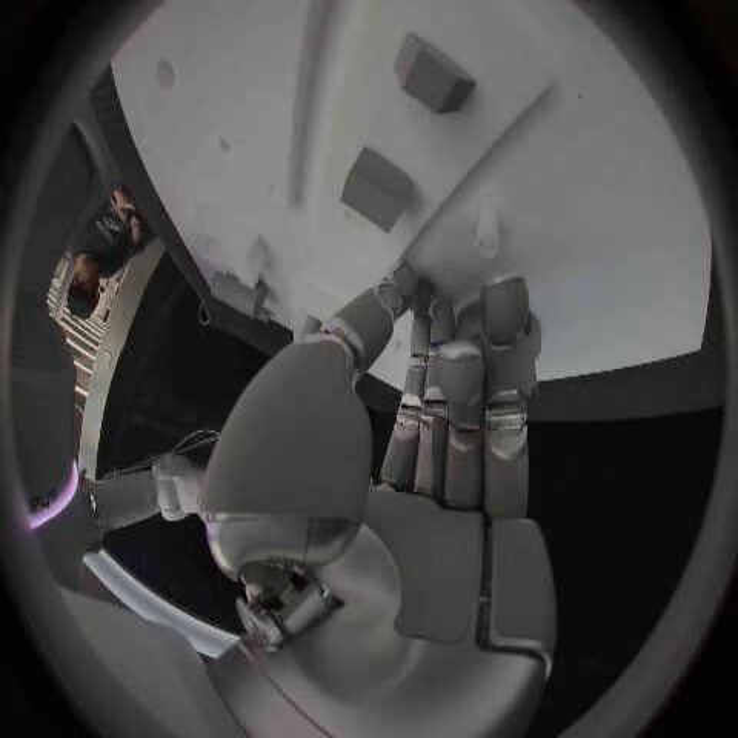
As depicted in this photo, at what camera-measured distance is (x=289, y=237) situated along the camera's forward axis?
0.127 m

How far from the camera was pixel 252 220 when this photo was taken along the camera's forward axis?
0.386ft

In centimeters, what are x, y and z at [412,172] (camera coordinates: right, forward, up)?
(1.4, 6.3, 5.7)

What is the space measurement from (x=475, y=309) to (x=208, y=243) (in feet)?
0.716

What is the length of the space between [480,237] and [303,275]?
5.42 inches

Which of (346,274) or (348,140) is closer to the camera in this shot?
(348,140)

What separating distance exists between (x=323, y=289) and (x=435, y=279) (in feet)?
0.306

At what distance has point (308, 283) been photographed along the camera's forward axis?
0.169 metres

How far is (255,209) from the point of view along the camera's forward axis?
10.8 cm

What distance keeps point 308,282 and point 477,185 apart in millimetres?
141

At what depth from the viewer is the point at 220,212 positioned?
0.110 meters

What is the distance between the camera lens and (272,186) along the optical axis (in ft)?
0.284

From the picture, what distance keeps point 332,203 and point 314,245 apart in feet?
0.139

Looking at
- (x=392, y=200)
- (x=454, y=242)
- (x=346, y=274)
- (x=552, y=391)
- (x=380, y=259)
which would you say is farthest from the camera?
(x=552, y=391)

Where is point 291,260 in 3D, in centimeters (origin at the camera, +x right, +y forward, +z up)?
(-6.4, 14.9, 6.7)

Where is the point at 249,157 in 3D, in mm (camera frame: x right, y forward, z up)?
(-60, 73, 83)

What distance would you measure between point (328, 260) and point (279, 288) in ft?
0.302

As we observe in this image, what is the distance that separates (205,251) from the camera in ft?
0.488

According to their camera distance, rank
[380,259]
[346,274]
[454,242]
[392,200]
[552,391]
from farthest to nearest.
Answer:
[552,391] → [346,274] → [380,259] → [454,242] → [392,200]

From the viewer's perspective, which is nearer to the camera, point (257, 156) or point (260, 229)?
point (257, 156)

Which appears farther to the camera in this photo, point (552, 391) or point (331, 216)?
point (552, 391)

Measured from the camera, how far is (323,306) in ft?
0.609

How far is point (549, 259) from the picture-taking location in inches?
2.74
